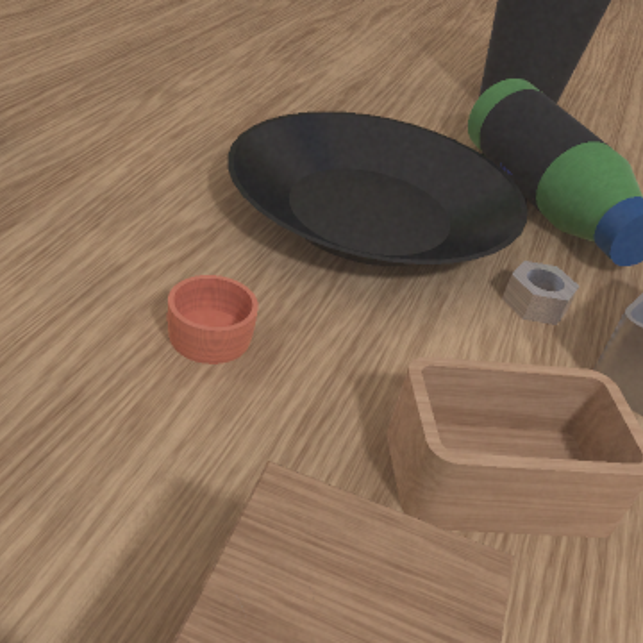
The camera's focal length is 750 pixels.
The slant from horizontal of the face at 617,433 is 90 degrees.
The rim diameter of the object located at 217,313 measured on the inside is 3 cm.
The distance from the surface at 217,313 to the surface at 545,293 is 14 cm.
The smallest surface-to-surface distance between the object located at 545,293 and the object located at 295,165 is 1 cm.
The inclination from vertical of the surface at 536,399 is 0 degrees.
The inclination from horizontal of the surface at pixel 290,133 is 33 degrees.
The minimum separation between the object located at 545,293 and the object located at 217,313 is 12 cm.
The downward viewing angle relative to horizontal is 38 degrees.
